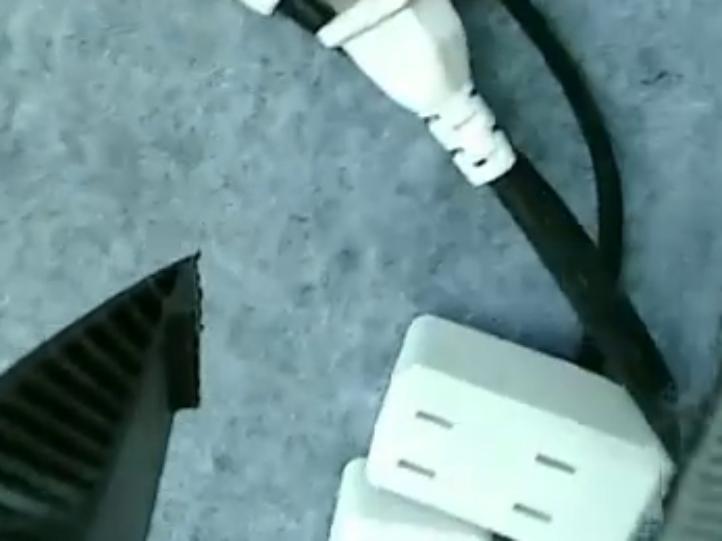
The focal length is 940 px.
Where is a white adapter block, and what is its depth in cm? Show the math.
Location: (498, 433)
Edge pixels: (491, 531), (556, 358)
Apparent size = √((556 - 491)² + (531 - 358)²) = 185 px
Physical size ≈ 3.4 cm
Distance = focal length × physical size / apparent size = 940 × 3.4 / 185 = 17.3 cm
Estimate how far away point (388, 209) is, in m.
0.18
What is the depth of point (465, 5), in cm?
16.7
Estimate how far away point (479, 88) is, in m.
0.17
